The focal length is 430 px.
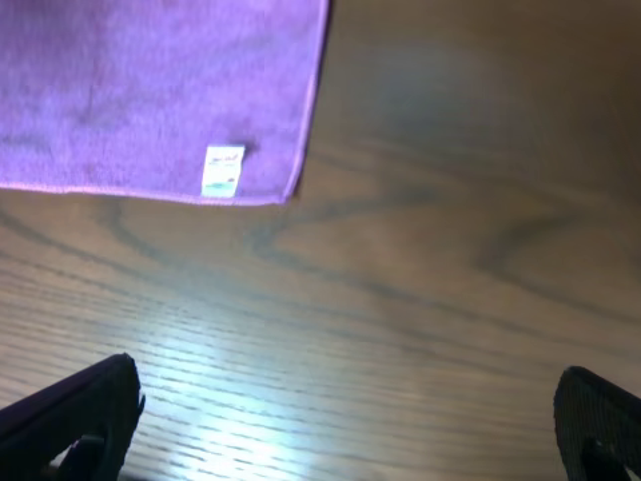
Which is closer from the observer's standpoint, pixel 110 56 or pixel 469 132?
pixel 469 132

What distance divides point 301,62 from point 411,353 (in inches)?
7.27

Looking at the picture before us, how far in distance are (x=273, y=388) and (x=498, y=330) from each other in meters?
0.135

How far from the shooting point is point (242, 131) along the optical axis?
26.4 cm

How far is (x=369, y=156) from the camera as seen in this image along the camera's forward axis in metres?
0.258

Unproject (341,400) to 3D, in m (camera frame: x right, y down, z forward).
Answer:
(0.012, 0.092, 0.251)

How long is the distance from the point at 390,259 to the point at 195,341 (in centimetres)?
12.6

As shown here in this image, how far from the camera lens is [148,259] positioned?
27.0 centimetres

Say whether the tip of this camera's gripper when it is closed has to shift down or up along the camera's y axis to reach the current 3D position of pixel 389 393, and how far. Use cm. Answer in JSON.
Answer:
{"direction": "down", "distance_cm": 5.4}

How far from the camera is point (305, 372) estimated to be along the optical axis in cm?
25.4

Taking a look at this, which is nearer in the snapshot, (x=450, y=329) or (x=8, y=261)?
(x=450, y=329)

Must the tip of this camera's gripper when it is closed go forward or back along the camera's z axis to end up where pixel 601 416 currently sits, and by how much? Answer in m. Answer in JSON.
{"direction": "back", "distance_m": 0.018}

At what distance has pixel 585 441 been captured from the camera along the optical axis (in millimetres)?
81

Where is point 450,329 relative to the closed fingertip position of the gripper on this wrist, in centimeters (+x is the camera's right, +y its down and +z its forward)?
(7.0, 1.7, 15.1)

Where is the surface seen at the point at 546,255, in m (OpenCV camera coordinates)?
(0.131, 0.009, 0.243)

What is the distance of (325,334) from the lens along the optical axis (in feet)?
0.834

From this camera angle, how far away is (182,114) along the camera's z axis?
26.6 centimetres

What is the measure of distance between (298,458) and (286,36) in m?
0.250

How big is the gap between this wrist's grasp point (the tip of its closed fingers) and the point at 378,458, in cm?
17.9

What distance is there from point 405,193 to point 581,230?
4.10 inches

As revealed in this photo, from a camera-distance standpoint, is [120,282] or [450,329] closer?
[450,329]

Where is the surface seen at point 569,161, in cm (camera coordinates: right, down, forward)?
(14.6, -4.7, 24.5)

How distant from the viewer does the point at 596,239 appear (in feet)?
0.788

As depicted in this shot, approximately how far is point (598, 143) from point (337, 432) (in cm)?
22.8

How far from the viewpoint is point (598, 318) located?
23.7cm
